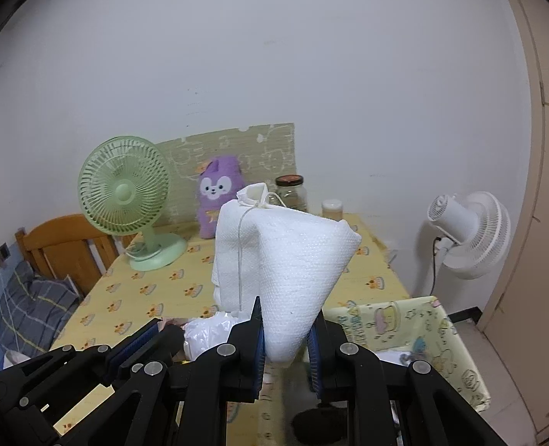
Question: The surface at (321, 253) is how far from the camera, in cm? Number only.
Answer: 9.2

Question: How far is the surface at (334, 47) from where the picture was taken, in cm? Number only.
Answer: 51.7

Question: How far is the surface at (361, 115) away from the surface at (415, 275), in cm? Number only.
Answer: 64.6

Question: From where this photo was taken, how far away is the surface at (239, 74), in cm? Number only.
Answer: 55.8

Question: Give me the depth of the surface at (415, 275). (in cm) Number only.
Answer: 81.4

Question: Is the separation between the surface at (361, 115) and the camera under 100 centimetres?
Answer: yes

